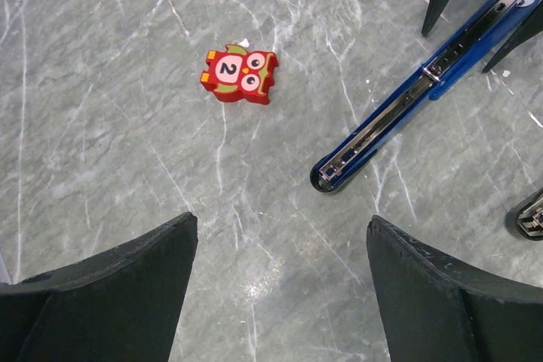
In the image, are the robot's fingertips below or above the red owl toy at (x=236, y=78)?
below
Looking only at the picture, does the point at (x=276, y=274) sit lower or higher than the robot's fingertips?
lower
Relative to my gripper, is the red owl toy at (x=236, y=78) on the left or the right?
left
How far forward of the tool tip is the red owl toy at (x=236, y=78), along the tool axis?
0.197 m
